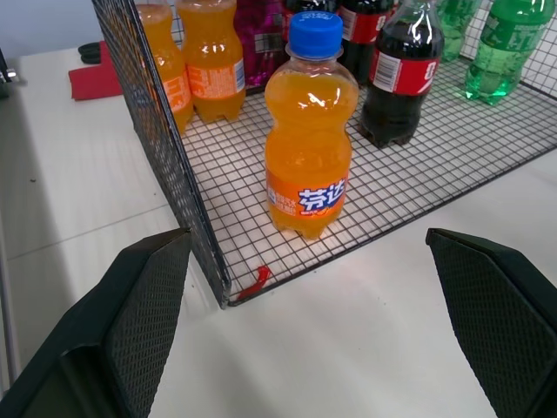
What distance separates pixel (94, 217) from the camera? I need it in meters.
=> Approximately 0.304 m.
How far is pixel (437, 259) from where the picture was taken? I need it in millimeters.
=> Pixel (437, 259) sits about 100 mm away.
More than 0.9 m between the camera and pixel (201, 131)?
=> No.
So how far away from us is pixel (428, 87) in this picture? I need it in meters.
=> It's 0.318 m away.
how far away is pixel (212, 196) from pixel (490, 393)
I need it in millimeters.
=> Just about 275 mm.
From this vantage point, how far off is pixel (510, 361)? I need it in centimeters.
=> 6.7 cm, roughly.
